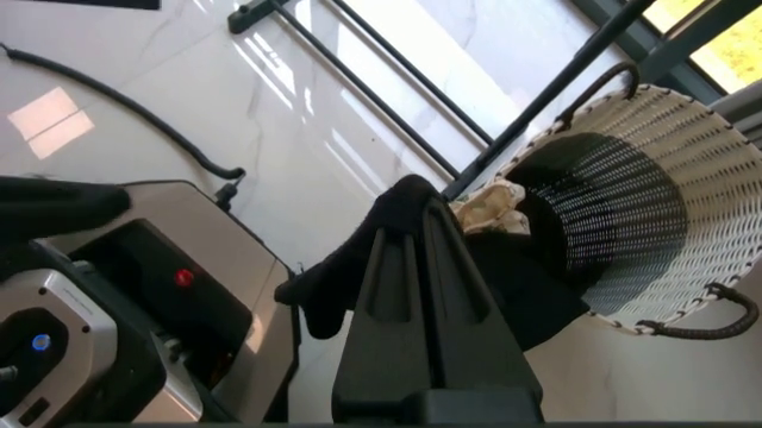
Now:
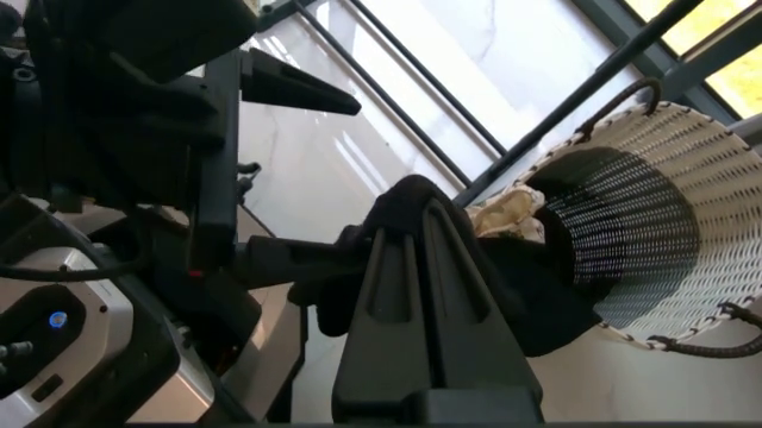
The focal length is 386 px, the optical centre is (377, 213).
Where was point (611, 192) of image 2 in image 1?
[598, 176]
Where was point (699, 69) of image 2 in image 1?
[683, 46]
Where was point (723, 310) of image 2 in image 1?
[709, 291]
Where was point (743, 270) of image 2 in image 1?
[730, 249]
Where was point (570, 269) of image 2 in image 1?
[562, 255]
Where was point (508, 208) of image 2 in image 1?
[490, 203]
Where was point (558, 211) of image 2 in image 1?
[548, 197]
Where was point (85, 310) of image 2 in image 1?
[67, 332]
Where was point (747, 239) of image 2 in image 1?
[732, 217]
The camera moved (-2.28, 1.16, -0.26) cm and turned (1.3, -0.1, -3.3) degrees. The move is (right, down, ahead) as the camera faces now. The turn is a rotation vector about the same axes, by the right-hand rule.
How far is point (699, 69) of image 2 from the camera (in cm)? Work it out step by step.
Match in image 1: (683, 46)
Lens distortion: small
With the camera's turn undone = (683, 46) rotated by (-1.3, 0.1, 3.3) degrees = (690, 74)
Parallax in x = 690 - 699 = -9 px, too small to triangulate
Estimated depth ≈ 92.2 cm
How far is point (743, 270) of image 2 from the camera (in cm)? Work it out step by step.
Match in image 1: (730, 249)
Lens distortion: too large to triangulate
Estimated depth ≈ 58.1 cm
